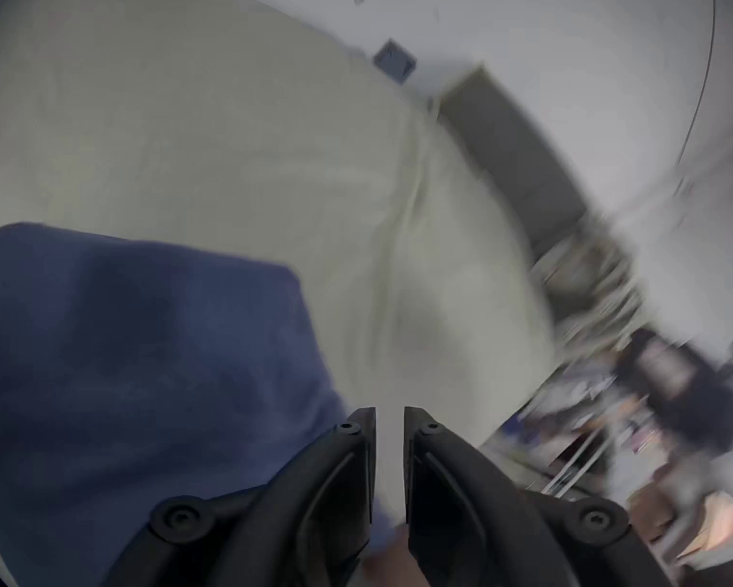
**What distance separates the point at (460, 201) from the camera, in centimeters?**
57.5

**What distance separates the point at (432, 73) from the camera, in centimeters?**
94.6

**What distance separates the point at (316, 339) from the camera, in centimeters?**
19.6

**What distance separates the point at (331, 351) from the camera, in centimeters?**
20.5

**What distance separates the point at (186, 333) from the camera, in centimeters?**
13.1

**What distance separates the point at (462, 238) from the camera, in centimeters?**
49.7

